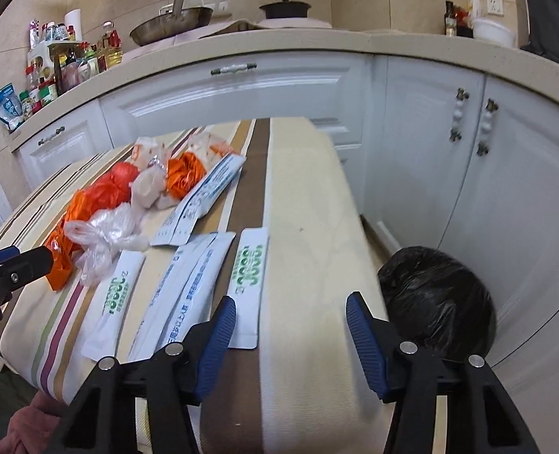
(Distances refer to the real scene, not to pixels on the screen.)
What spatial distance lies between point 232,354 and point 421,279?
0.47 metres

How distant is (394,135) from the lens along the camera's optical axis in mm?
629

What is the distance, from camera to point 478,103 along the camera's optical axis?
1.004 feet

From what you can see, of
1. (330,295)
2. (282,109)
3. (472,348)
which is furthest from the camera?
(282,109)

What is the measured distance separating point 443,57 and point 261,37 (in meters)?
0.43

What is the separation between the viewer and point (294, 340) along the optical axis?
0.389ft

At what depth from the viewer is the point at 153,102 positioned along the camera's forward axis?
53.9 cm

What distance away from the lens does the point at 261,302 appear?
0.14 m

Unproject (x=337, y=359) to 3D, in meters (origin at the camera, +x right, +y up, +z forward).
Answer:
(0.029, -0.066, 0.107)

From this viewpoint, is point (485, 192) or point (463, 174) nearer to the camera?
point (485, 192)

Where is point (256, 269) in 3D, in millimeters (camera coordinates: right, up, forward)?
(-14, -26, 150)

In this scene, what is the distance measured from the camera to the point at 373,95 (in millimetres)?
655

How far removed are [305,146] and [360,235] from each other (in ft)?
0.61

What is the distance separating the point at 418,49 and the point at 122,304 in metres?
0.67

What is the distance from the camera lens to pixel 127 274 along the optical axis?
152 mm

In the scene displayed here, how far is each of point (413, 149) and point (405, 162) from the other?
59mm

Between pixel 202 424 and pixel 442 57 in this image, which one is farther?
pixel 442 57

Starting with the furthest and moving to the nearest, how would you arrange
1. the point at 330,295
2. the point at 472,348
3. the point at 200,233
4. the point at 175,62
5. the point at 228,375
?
1. the point at 175,62
2. the point at 472,348
3. the point at 200,233
4. the point at 330,295
5. the point at 228,375

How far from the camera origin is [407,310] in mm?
436

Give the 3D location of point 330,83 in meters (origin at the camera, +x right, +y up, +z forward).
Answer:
(0.145, 0.425, 0.619)

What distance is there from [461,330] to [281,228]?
1.519 ft

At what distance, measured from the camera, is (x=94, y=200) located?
8.38 inches

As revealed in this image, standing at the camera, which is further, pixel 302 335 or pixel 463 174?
pixel 463 174
